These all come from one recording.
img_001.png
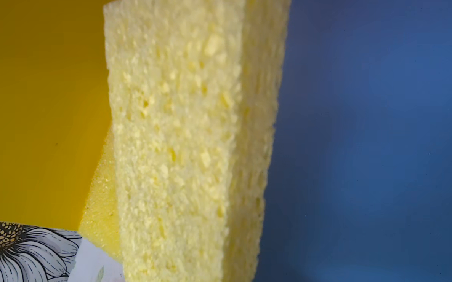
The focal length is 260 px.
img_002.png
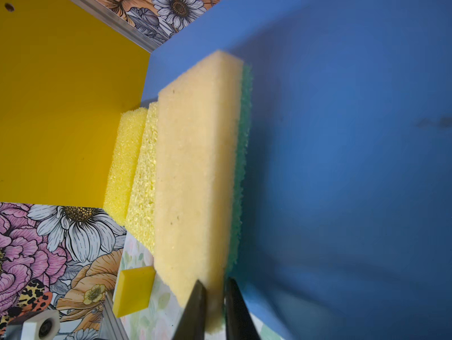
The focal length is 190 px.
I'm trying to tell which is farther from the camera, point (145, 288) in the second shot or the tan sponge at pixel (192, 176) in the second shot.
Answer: Point (145, 288) in the second shot
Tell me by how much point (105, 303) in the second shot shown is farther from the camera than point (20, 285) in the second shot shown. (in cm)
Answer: About 14.7 cm
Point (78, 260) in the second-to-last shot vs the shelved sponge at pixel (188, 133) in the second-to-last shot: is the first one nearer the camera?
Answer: Nope
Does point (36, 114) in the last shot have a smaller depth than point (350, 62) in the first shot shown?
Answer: Nope
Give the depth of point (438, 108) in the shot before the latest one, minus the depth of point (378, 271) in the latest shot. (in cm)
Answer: 3.0 cm
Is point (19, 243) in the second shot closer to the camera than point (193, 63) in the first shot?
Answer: Nope
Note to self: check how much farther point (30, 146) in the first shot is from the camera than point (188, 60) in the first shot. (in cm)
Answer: About 8.3 cm
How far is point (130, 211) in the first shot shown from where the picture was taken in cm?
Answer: About 11.1 cm
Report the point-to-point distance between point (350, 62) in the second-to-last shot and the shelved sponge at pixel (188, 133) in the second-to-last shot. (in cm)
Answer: About 8.9 cm
